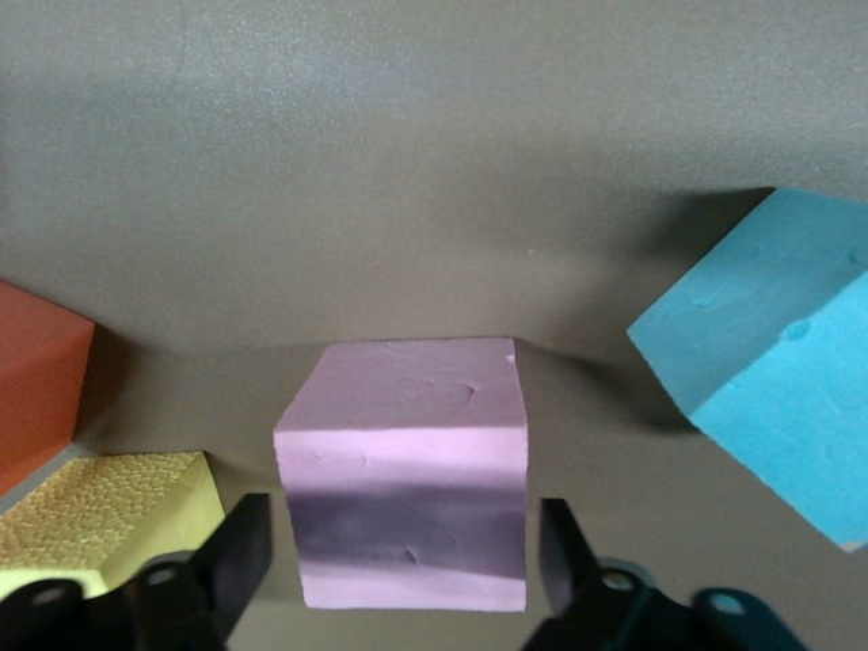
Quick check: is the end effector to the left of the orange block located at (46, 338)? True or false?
False

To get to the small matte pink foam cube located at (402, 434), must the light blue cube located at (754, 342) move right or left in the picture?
left

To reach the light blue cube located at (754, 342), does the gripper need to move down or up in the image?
up

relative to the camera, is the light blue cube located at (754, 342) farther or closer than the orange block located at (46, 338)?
closer

